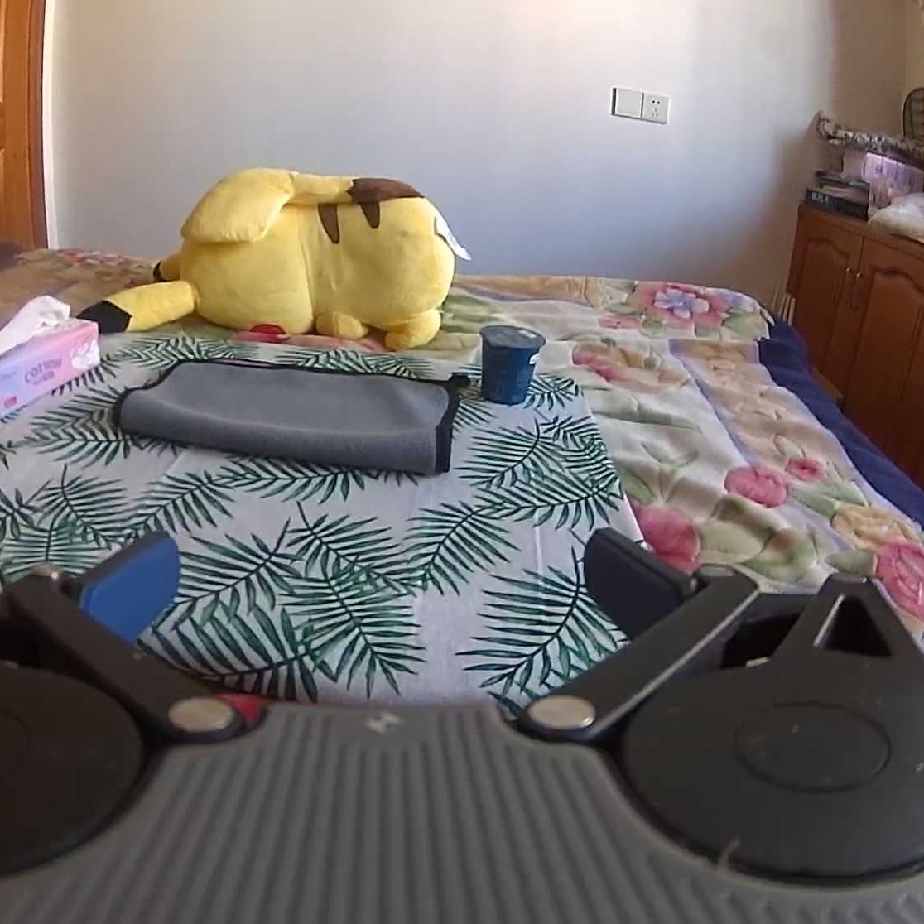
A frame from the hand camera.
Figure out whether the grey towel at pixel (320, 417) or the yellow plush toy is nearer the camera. the grey towel
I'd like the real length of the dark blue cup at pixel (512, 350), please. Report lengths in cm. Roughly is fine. approx. 8 cm
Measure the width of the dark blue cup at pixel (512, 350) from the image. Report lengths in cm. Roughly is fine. approx. 5 cm
